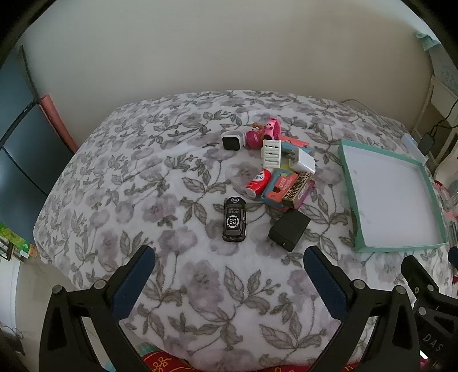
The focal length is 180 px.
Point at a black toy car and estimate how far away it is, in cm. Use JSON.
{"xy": [234, 224], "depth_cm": 24.2}
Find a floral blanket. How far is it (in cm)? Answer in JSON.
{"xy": [151, 177], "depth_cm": 34.9}
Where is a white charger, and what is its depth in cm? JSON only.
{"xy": [301, 162], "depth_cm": 27.4}
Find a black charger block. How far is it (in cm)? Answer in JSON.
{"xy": [286, 231], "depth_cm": 22.3}
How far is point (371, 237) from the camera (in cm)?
21.7
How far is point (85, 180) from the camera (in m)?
0.391
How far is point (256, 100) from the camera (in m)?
0.474
